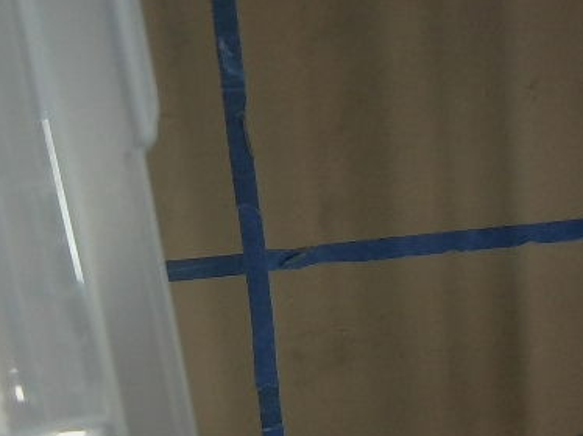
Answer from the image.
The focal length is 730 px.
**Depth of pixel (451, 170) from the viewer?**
It's about 31.2 centimetres away.

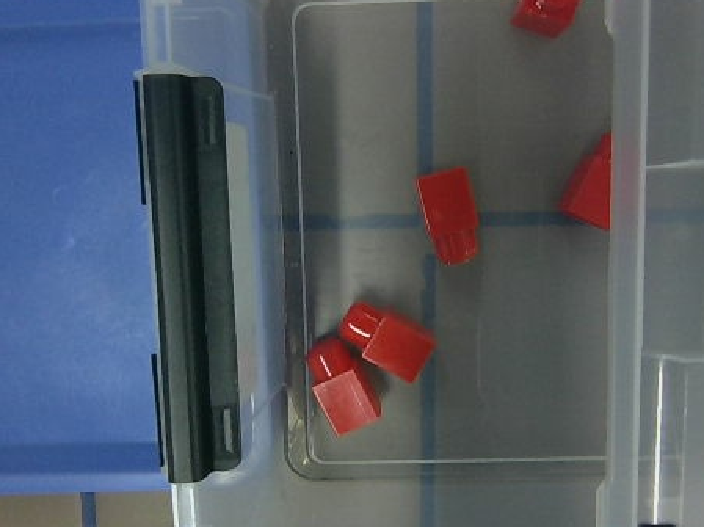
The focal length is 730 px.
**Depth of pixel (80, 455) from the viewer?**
It's about 49.5 centimetres away.

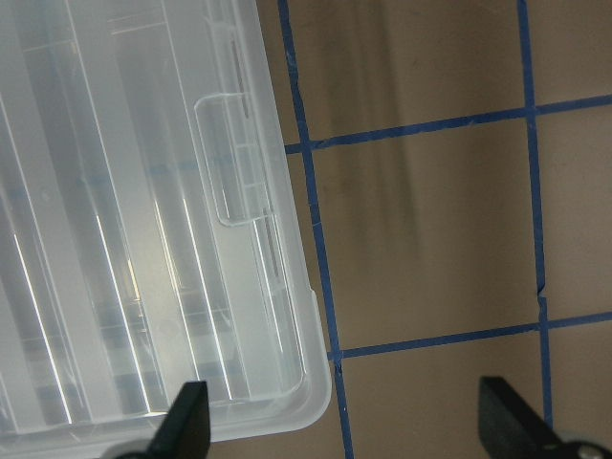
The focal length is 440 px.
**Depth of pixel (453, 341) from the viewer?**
It's about 51.0 centimetres away.

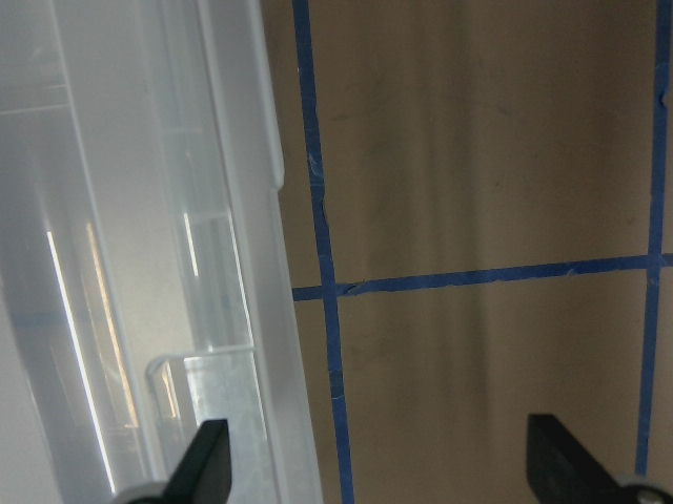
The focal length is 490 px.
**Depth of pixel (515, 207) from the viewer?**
It's about 34.4 centimetres away.

